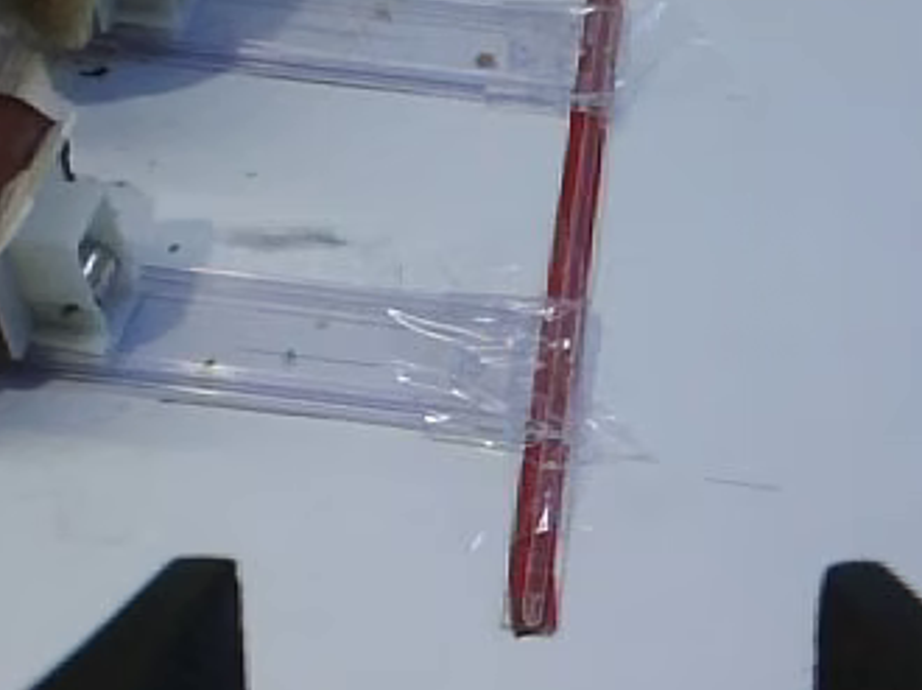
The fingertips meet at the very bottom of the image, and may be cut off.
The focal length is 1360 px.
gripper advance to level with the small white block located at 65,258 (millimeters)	181
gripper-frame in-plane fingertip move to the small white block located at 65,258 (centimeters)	10.0 to the left, then 2.9 down
